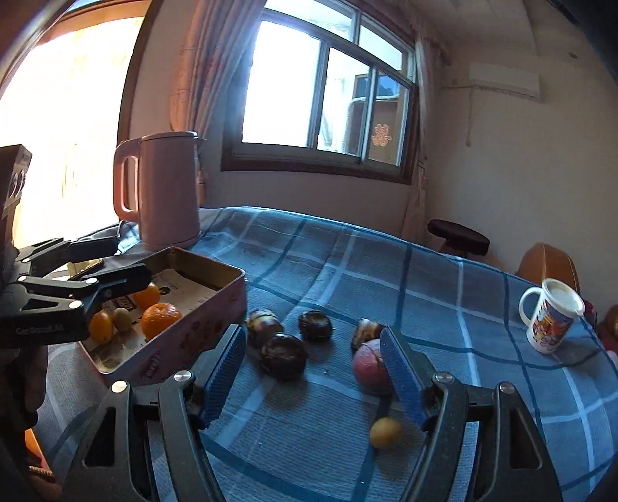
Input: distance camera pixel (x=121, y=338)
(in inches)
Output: about 7.4 inches
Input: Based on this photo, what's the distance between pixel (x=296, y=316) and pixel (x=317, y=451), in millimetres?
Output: about 165 millimetres
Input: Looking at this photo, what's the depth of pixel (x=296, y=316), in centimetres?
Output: about 28.1 centimetres
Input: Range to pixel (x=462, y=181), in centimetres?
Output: about 193.5 centimetres
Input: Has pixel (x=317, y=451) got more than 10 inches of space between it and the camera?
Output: no
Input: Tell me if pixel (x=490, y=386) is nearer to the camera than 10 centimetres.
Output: no
